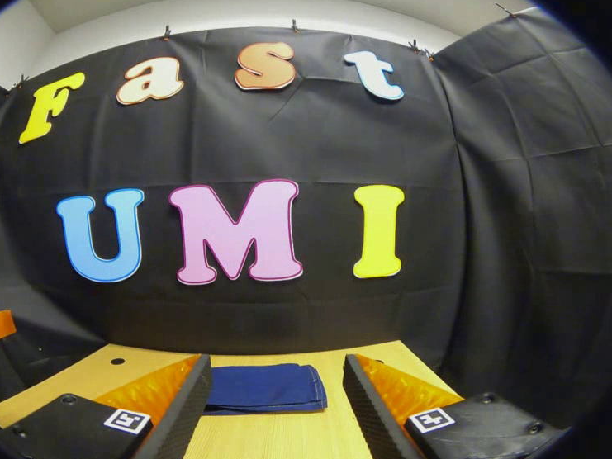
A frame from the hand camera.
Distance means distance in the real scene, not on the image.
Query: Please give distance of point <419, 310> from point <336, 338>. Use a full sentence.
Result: A string stretched from point <419, 310> to point <336, 338> would measure 12.1in.
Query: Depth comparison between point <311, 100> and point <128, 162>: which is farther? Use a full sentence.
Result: Of point <311, 100> and point <128, 162>, the one sitting further away is point <311, 100>.
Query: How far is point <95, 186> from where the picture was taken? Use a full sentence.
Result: Point <95, 186> lies at roughly 26.3in from the camera.
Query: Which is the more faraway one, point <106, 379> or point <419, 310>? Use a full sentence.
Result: Of point <106, 379> and point <419, 310>, the camera is farther from point <419, 310>.
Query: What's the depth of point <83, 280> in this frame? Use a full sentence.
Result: The image puts point <83, 280> at a depth of 26.1in.
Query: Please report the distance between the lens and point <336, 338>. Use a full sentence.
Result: From where the picture was taken, point <336, 338> is about 31.5in away.
